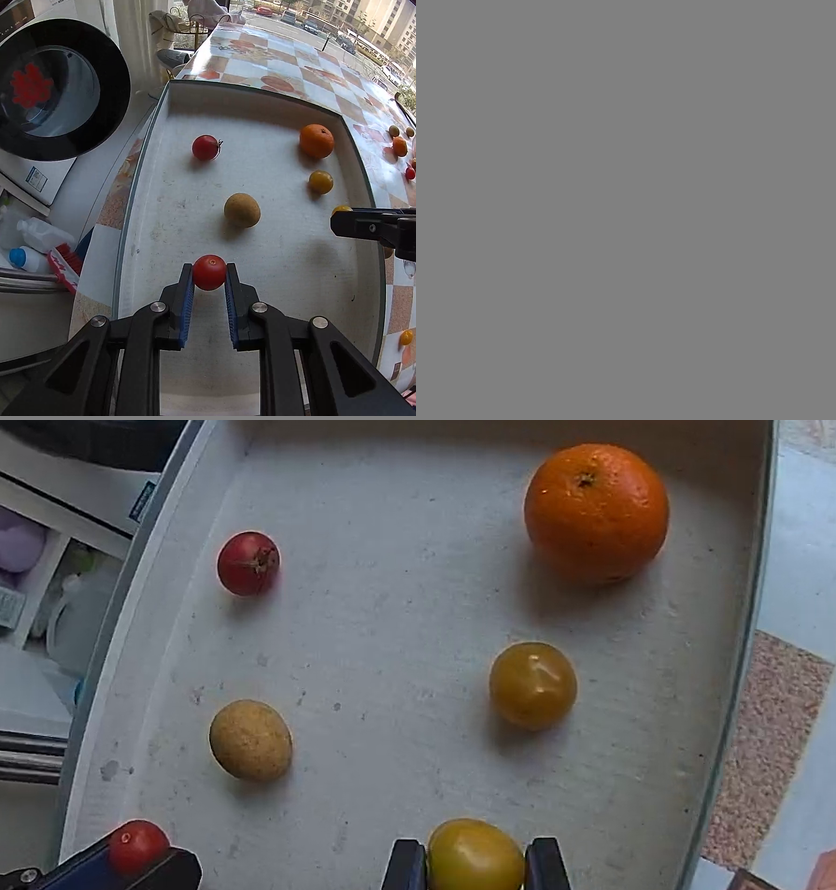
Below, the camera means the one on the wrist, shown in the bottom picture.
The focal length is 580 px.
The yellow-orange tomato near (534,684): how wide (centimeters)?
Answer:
2.2 centimetres.
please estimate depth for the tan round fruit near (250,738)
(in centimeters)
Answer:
16.2 centimetres.
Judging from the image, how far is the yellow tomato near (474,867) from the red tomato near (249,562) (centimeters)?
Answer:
13.0 centimetres.
